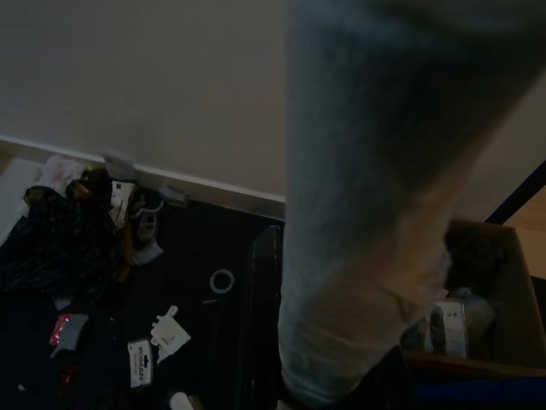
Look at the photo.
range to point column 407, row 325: 2.4in
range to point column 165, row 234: 31.7in
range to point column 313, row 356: 2.5in
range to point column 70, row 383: 24.8in
